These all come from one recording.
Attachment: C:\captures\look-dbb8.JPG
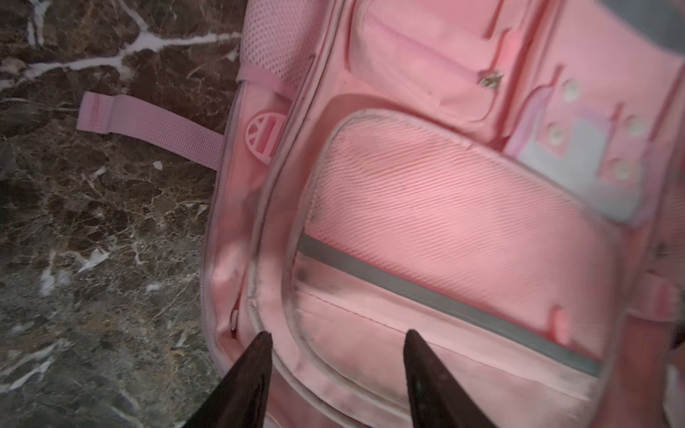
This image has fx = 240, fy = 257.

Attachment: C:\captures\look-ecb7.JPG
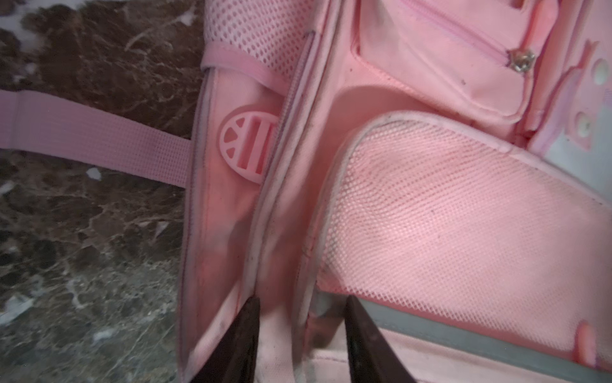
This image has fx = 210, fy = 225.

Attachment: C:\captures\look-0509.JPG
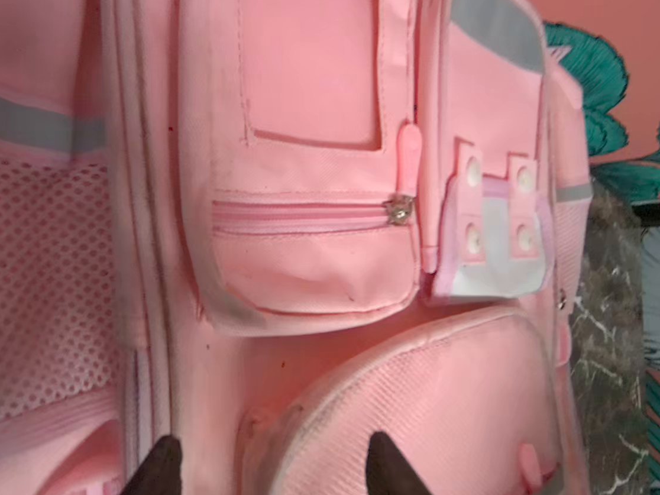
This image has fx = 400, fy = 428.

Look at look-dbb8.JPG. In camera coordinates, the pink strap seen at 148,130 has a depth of 17.2 cm.
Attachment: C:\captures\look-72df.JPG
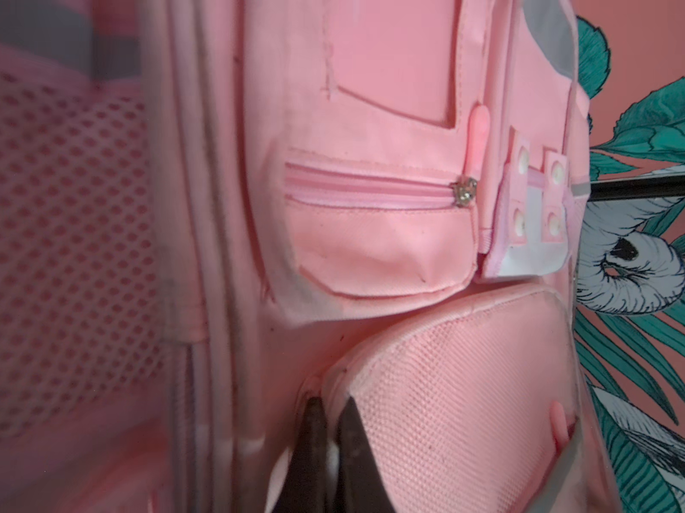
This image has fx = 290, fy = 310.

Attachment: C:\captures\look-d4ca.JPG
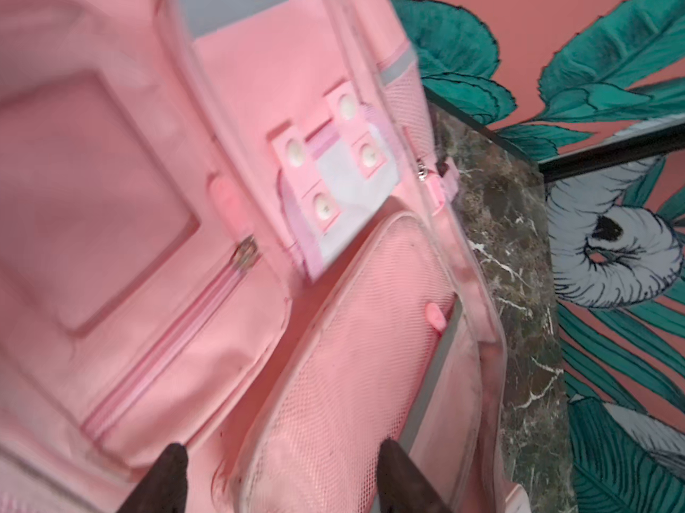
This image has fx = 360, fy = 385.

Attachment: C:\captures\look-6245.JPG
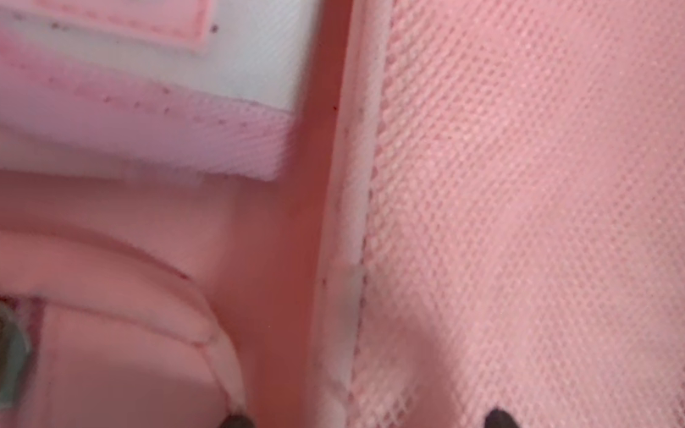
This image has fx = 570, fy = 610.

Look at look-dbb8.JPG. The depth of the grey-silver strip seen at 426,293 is 12.7 cm.
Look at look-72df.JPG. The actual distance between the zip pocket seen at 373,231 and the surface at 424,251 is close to 3.0 cm.
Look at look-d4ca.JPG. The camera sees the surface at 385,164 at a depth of 25.6 cm.
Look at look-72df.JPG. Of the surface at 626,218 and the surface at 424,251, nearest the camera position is the surface at 424,251.
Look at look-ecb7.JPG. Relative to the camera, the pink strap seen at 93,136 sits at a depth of 11.5 cm.
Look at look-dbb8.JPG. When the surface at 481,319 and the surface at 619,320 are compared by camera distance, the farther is the surface at 619,320.
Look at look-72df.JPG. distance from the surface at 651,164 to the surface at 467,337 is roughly 64.7 cm
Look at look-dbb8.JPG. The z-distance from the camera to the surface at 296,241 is 11.9 cm.
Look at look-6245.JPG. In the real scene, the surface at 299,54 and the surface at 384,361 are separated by 5.2 cm, point to point.
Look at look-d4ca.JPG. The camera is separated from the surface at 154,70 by 14.3 cm.
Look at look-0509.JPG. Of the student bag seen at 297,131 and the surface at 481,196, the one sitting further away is the surface at 481,196.
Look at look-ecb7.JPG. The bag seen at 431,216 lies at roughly 9.9 cm from the camera.
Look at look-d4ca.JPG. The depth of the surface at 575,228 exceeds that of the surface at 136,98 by 57.4 cm.
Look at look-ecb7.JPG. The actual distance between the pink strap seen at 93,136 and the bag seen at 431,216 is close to 17.6 cm.
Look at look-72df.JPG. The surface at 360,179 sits 8.8 cm from the camera.
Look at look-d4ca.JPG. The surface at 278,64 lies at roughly 19.6 cm from the camera.
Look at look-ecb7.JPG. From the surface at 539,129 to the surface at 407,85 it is 7.8 cm.
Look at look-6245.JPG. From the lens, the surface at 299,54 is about 9.3 cm away.
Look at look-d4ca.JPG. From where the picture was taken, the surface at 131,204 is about 12.7 cm away.
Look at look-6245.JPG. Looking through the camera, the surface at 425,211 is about 10.5 cm away.
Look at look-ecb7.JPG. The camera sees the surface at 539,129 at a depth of 11.1 cm.
